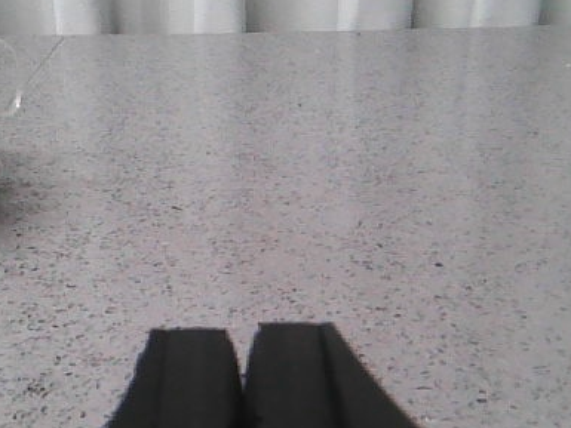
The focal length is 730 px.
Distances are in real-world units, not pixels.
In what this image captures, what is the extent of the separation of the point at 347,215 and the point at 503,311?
0.092 metres

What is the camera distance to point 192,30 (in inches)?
27.53

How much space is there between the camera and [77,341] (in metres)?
0.269

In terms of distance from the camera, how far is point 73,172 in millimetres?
397

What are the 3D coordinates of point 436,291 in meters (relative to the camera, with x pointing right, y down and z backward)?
(0.061, 0.031, -0.307)

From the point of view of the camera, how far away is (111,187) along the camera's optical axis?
382 millimetres

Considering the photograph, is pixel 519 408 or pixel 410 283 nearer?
pixel 519 408

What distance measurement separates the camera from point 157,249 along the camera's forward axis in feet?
1.074

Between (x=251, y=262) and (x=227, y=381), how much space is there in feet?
0.749

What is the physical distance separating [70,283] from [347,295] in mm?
115

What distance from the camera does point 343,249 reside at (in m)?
0.332

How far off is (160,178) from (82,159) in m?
0.054

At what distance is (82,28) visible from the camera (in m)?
0.672

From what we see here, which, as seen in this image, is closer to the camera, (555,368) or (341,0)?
(555,368)

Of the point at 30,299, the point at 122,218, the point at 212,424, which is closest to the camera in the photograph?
the point at 212,424

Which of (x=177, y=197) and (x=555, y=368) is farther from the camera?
(x=177, y=197)

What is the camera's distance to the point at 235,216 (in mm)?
356

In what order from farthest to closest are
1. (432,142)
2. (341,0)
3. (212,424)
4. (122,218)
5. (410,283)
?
(341,0) > (432,142) > (122,218) > (410,283) > (212,424)

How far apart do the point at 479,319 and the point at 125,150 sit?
230mm

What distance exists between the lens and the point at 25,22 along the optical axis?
681 millimetres

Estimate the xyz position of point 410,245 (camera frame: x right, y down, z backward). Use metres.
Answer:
(0.056, 0.014, -0.338)

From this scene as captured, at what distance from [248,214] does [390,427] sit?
280 mm

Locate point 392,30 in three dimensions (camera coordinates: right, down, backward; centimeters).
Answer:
(9.9, -17.1, -68.3)
